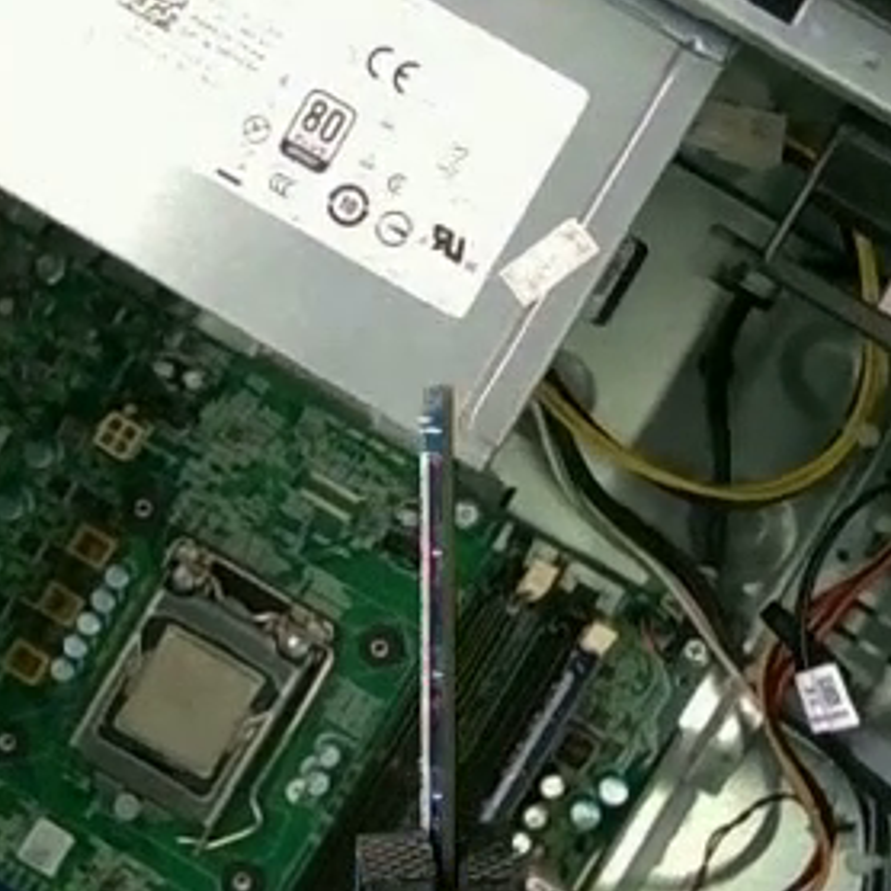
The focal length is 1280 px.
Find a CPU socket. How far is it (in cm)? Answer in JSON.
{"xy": [213, 674], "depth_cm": 34.1}
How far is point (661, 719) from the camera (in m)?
0.34
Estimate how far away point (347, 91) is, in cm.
20.6
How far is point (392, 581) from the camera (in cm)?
34.6
